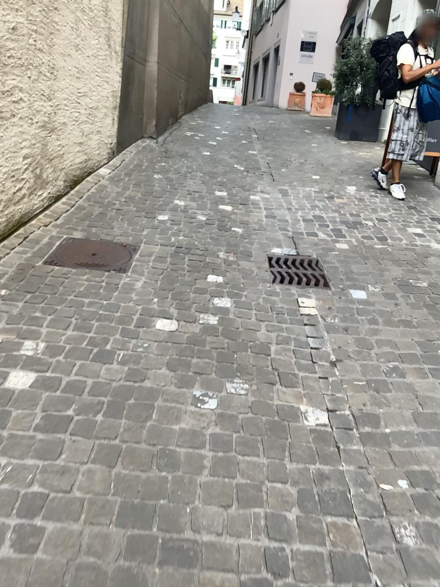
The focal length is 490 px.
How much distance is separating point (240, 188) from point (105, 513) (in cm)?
390

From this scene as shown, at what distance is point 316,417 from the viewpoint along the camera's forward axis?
1.95m

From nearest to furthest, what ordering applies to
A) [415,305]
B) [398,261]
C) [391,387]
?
[391,387] < [415,305] < [398,261]

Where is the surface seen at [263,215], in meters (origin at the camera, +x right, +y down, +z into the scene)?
(0.38, -0.61, 4.20)

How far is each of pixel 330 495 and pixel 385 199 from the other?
391 cm

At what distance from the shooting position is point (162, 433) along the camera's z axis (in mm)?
1756

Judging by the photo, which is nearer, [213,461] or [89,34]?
[213,461]

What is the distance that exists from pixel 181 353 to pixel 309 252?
1669 millimetres

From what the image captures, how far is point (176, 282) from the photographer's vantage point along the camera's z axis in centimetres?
288

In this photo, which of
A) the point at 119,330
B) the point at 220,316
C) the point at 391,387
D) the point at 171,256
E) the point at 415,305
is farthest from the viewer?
the point at 171,256

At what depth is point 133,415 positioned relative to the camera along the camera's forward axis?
5.98ft

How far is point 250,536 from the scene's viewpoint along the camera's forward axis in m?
1.43

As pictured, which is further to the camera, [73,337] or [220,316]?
[220,316]

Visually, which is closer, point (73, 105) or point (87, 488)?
point (87, 488)

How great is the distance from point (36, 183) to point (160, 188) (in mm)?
1463

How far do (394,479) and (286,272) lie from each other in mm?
1687

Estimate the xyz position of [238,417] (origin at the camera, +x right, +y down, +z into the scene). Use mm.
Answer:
(74, 500, 1885)

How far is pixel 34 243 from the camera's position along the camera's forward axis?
10.5ft

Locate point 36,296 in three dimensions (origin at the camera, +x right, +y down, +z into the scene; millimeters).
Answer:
(-945, 45, 2545)

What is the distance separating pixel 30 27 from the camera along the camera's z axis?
10.2 feet

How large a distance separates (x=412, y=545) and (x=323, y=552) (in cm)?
29

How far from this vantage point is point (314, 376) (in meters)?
2.20

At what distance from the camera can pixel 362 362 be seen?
7.64 ft
